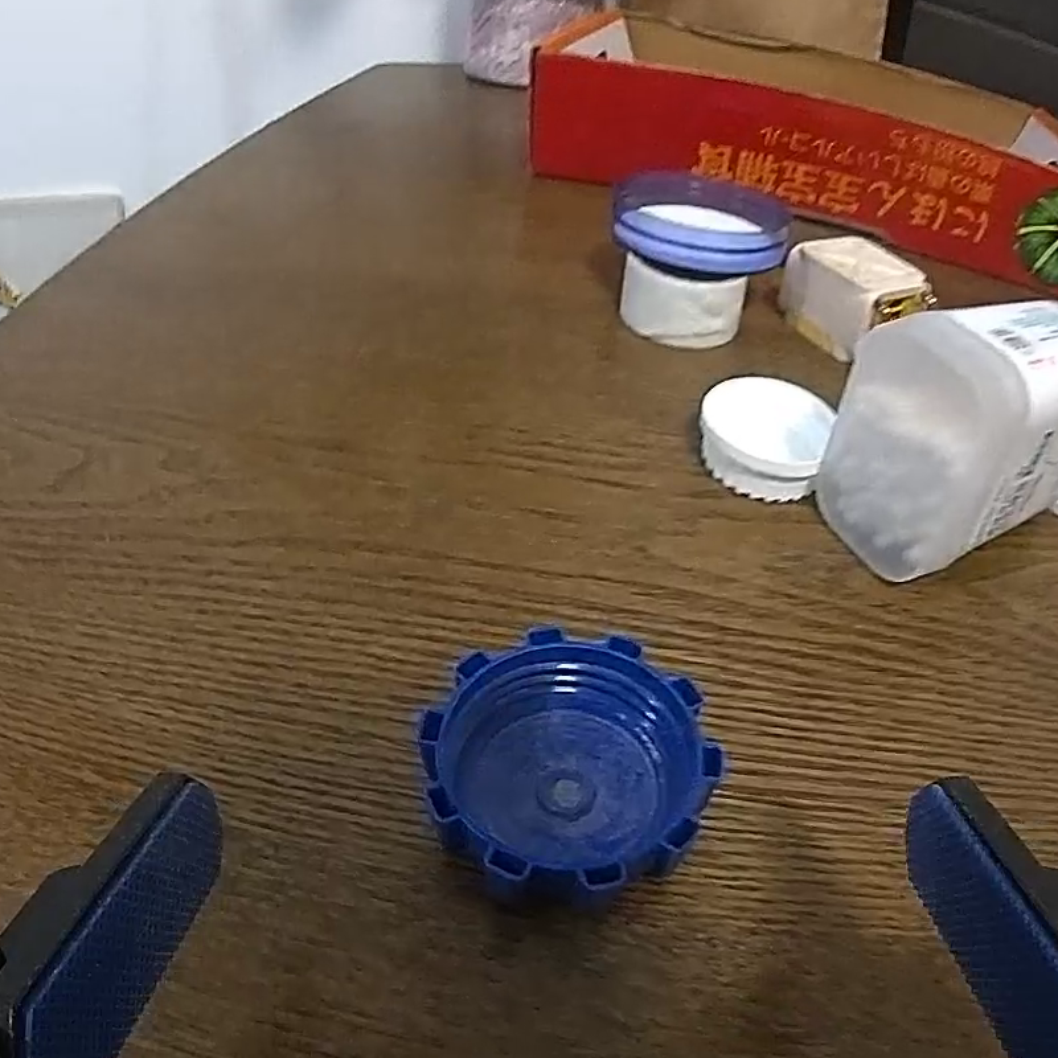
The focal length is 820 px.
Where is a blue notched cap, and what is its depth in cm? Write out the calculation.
Location: (569, 769)
Endpoints: (431, 819), (701, 710)
Size in the image = sqrt((701 - 431)^2 + (819 - 710)^2) = 291 px
Physical size: about 5.2 cm
Distance from the camera = focal length * physical size / size in the image = 820 * 5.2 / 291 = 14.7 cm
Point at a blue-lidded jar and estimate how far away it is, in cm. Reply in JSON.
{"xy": [697, 259], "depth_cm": 26.0}
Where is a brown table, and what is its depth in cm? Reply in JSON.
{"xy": [251, 445], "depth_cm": 22.4}
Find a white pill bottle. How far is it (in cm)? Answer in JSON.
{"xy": [972, 438], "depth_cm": 16.8}
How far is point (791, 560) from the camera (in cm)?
20.4
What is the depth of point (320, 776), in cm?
15.2
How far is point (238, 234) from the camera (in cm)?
33.2
